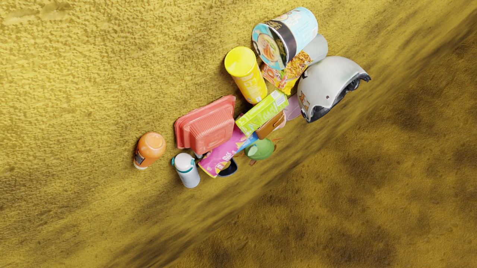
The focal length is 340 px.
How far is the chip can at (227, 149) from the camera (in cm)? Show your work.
Edges: (242, 132), (204, 172)
Physical span parallel to the image plane: about 17.0 cm
Apparent span = sqrt((242 - 204)^2 + (172 - 132)^2) = 55 px
Distance from the camera = focal length * physical span / apparent span = 340 * 17.0 / 55 = 105.1 cm
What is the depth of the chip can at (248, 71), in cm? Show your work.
Edges: (231, 49), (264, 97)
Physical span parallel to the image plane: about 14.5 cm
Apparent span = sqrt((264 - 231)^2 + (97 - 49)^2) = 58 px
Distance from the camera = focal length * physical span / apparent span = 340 * 14.5 / 58 = 85.0 cm
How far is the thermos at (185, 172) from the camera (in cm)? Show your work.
Edges: (178, 153), (197, 185)
Physical span parallel to the image plane: about 12.5 cm
Apparent span = sqrt((197 - 178)^2 + (185 - 153)^2) = 37 px
Distance from the camera = focal length * physical span / apparent span = 340 * 12.5 / 37 = 114.9 cm
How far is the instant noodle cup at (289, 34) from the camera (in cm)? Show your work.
Edges: (309, 9), (260, 58)
Physical span parallel to the image plane: about 15.3 cm
Apparent span = sqrt((309 - 260)^2 + (58 - 9)^2) = 69 px
Distance from the camera = focal length * physical span / apparent span = 340 * 15.3 / 69 = 75.4 cm
